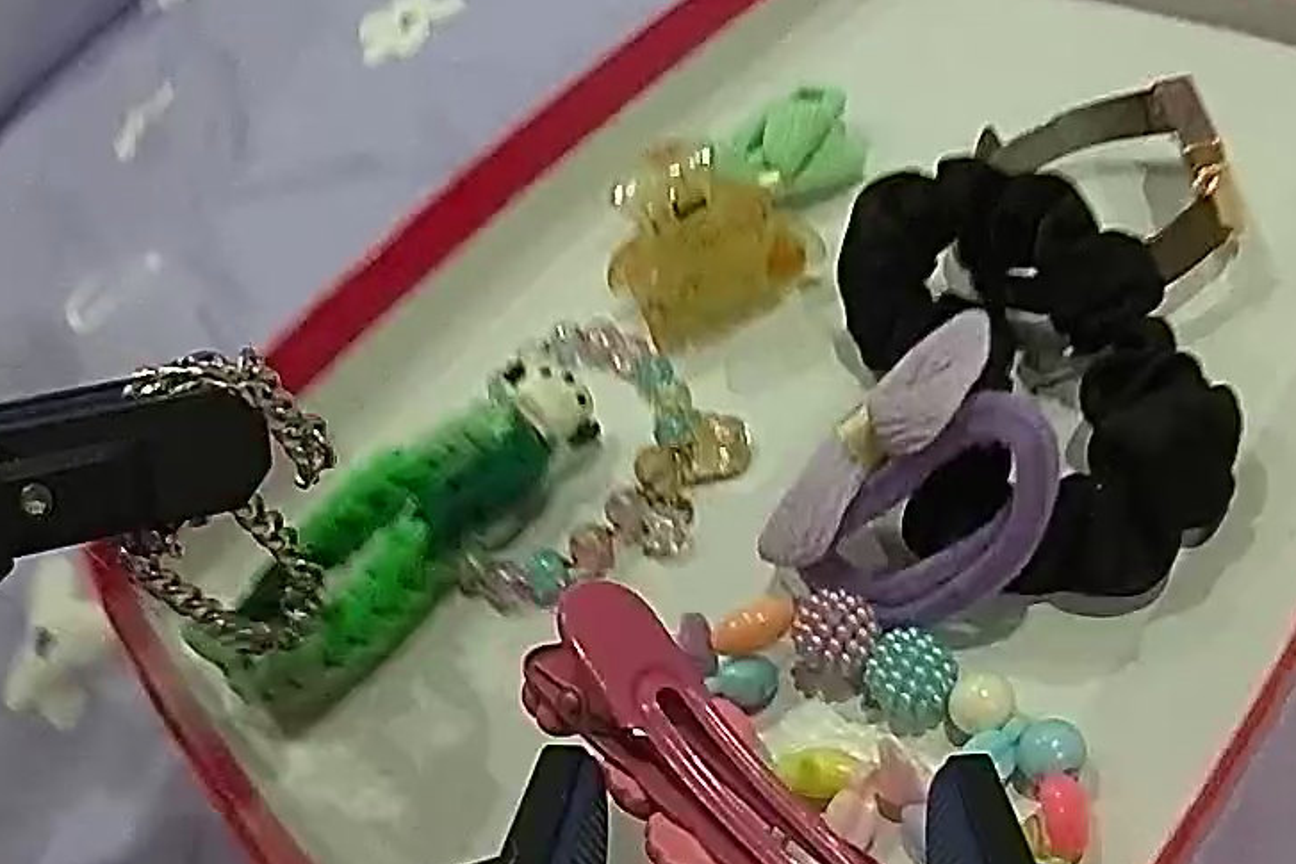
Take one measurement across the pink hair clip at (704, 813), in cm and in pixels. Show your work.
Real size ≈ 1.8 cm
Edges: (652, 862), (766, 757)
Size in the image = √((766 − 652)² + (862 − 757)²) = 155 px
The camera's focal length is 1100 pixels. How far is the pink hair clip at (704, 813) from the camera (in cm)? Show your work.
Depth = focal length × real size ÷ size in the image = 1100 × 1.8 ÷ 155 = 12.8 cm
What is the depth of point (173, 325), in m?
0.29
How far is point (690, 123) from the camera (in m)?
0.28
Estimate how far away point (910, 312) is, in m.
0.20
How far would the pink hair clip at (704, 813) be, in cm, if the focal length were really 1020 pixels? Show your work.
Depth = focal length × real size ÷ size in the image = 1020 × 1.8 ÷ 155 = 11.8 cm
